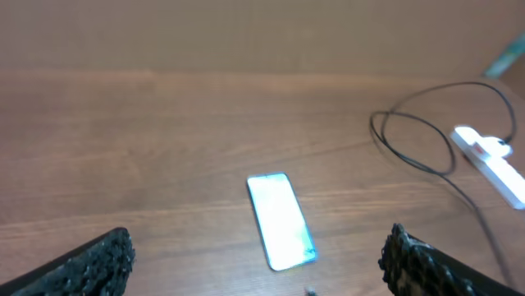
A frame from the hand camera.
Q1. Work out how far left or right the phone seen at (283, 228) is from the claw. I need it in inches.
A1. right 1.3

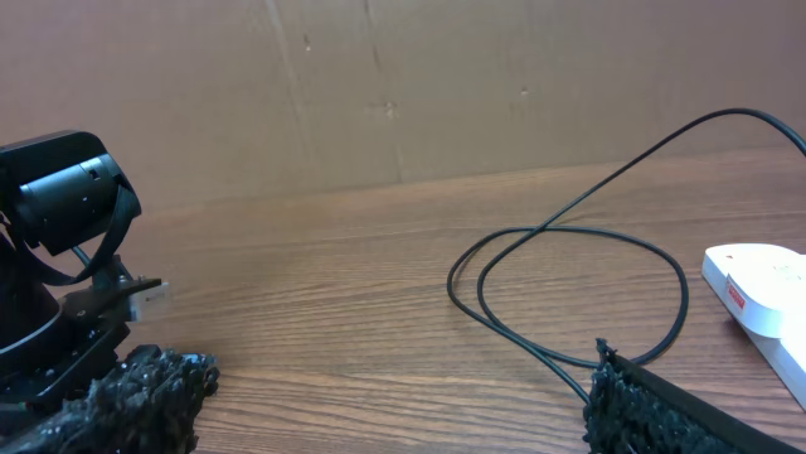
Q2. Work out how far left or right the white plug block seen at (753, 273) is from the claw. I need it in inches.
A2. right 9.6

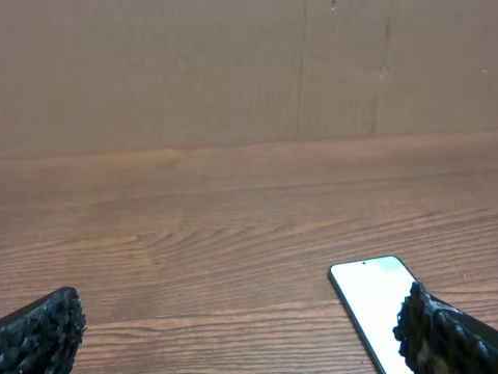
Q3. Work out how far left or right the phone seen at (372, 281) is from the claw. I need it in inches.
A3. right 4.7

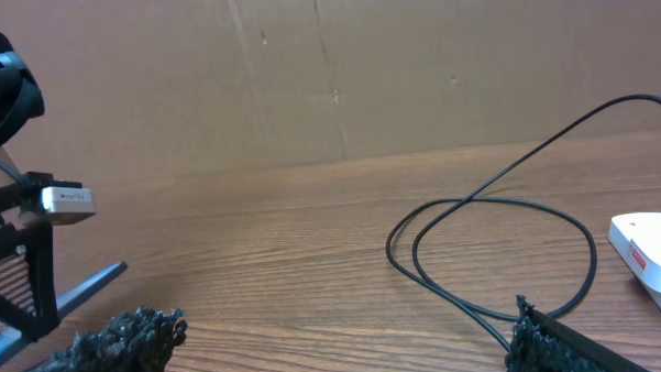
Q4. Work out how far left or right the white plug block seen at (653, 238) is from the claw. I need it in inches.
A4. right 9.6

